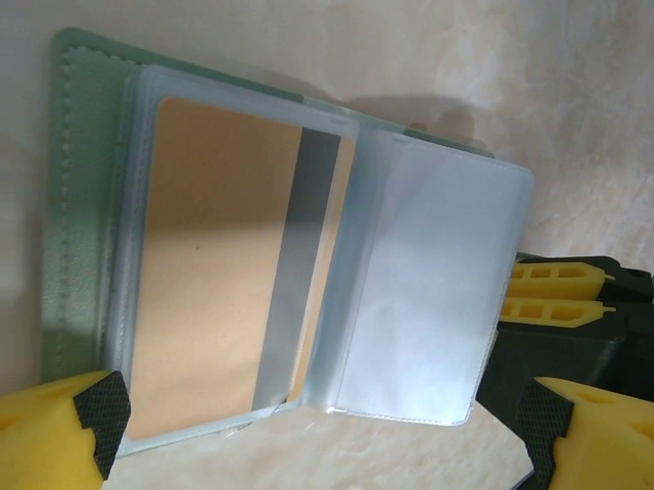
Seen from the camera, the empty sleeve leaf located at (x=429, y=287) lies at a depth of 13.4cm.
In camera coordinates, the card holder located at (x=77, y=204) has a depth of 8.7cm.
The depth of the tan credit card located at (x=216, y=265) is 10.1cm.
Pixel (x=542, y=293) lies at roughly 16.6cm from the camera.
